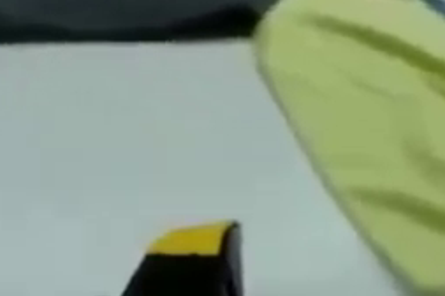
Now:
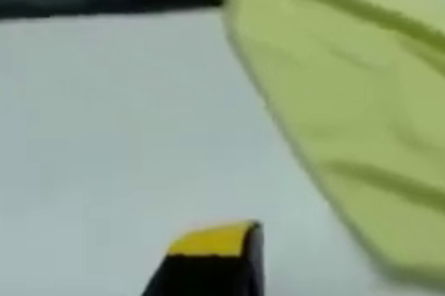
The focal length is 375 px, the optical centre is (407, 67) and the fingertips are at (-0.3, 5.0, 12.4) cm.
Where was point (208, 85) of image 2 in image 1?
[241, 116]
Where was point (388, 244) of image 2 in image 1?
[412, 267]
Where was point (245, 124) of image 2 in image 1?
[276, 154]
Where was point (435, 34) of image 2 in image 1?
out of view
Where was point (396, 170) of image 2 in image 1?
[418, 197]
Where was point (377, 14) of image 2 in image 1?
[401, 49]
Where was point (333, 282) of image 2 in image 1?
out of view
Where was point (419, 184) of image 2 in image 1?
[440, 211]
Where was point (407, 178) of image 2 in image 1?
[428, 206]
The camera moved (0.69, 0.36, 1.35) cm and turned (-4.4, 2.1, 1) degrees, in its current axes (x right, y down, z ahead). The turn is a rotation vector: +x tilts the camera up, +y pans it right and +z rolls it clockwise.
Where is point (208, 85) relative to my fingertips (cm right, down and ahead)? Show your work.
Same point in image 1: (241, 116)
Lens distortion: too large to triangulate
Depth by eye ≈ 19.0 cm
Right of the camera ≈ -11.3 cm
Down from the camera ≈ 1.0 cm
From the fingertips = (right, down, depth) − fingertips = (-11.3, 1.0, 19.0) − (-0.3, 5.0, 12.4) = (-11.0, -4.0, 6.6) cm
Between the fingers? no
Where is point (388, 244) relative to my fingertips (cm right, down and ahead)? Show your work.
Same point in image 1: (412, 267)
Lens distortion: too large to triangulate
Depth by eye ≈ 17.0 cm
Right of the camera ≈ -0.9 cm
Down from the camera ≈ 8.7 cm
From the fingertips = (right, down, depth) − fingertips = (-0.9, 8.7, 17.0) − (-0.3, 5.0, 12.4) = (-0.6, 3.7, 4.6) cm
Between the fingers? no
